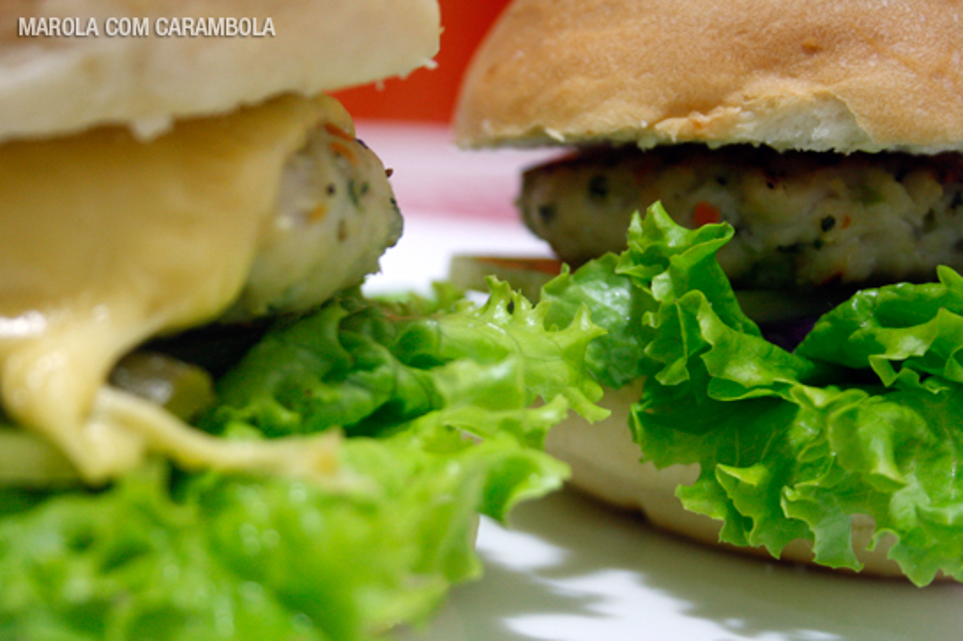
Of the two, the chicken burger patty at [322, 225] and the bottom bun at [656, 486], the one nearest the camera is the chicken burger patty.
